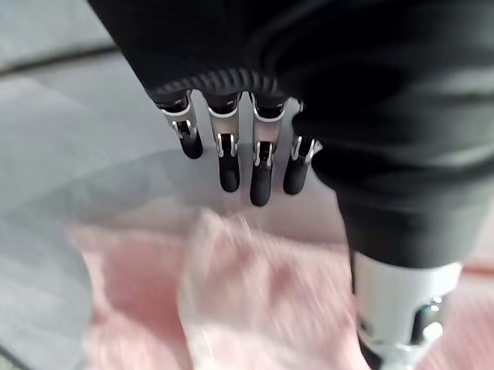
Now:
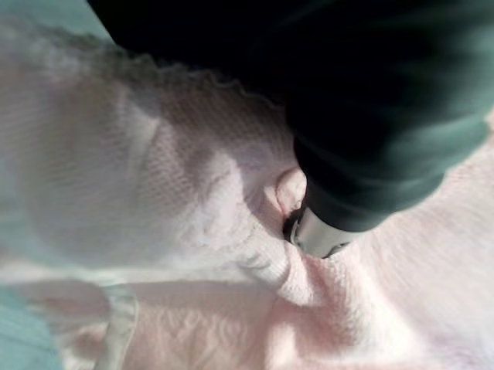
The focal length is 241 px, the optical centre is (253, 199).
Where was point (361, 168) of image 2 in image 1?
on the gripper
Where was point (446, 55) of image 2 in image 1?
on the gripper
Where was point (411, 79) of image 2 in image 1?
on the gripper
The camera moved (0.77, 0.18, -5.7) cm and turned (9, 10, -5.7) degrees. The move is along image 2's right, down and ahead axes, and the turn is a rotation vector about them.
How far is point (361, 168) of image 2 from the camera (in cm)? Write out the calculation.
In image 1: it moves with the camera, so can't triangulate
Depth by eye ≈ 8.0 cm
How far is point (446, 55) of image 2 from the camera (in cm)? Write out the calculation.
In image 1: it moves with the camera, so can't triangulate
Depth by eye ≈ 4.1 cm
